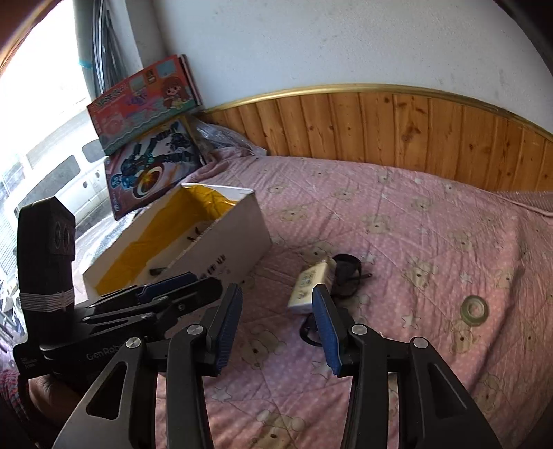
Operator: What distance is pixel (206, 188) from the camera at? I need it in mm.
Robot: 395
Operator: How much further away from here is pixel (377, 185) than pixel (373, 300)? I need it in mm.
Robot: 200
Operator: From where the camera is, is pixel (441, 345) the more distant one compared to pixel (369, 252)? Return a boolean.
Robot: False
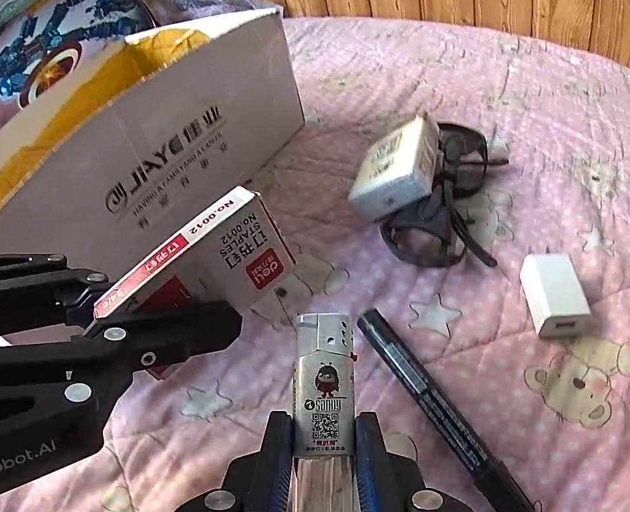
Operator: What distance is pixel (52, 223) from the camera at? I need it in mm.
Robot: 185
Operator: How much further away from here is pixel (418, 160) than pixel (318, 482)? I need it in mm.
Robot: 134
Operator: From where the camera is, is pixel (304, 178) the more distant one compared to pixel (184, 83)? Return a boolean.
Robot: True
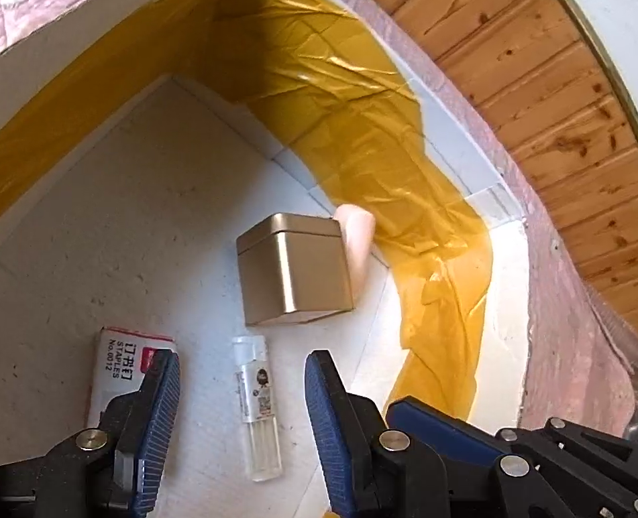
Operator: What distance is pixel (36, 425) from the camera at? I need it in mm.
Robot: 139
Operator: From where the camera is, is pixel (322, 157) the more distant one compared to pixel (212, 491)? Return a boolean.
Robot: True
